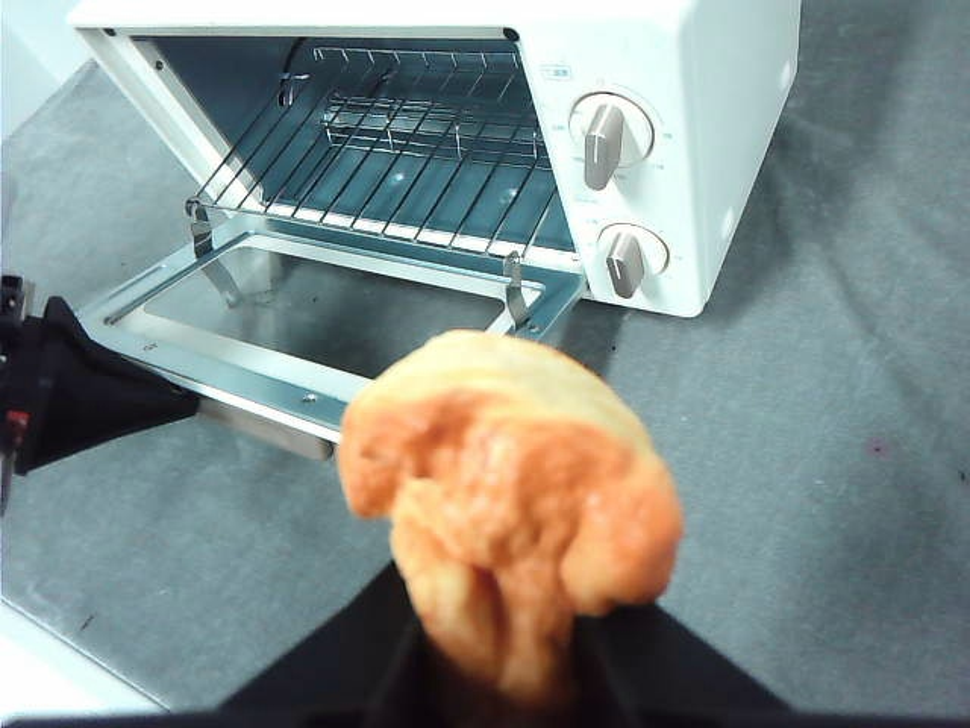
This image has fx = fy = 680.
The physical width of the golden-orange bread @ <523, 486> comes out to 0.036 meters.
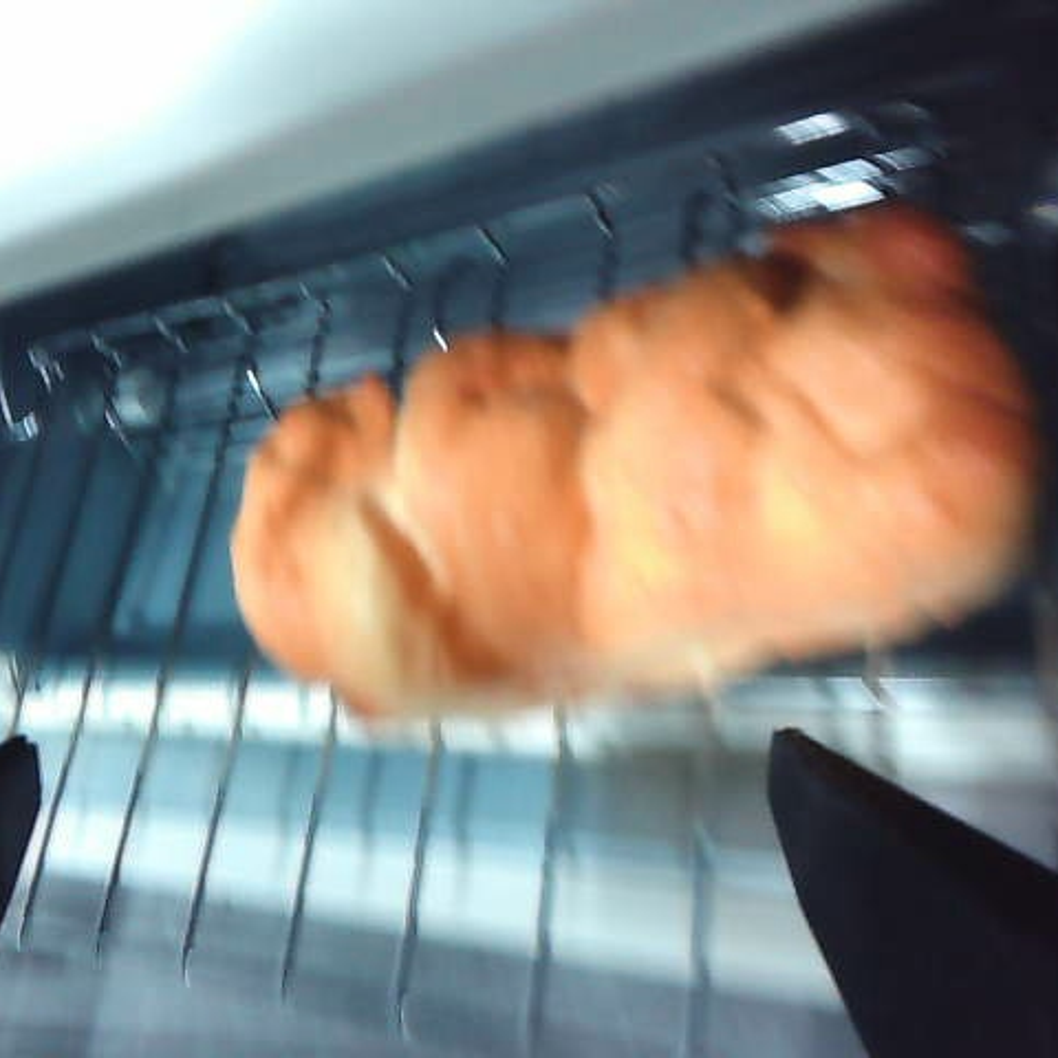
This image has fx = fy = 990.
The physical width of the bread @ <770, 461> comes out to 0.051 meters.
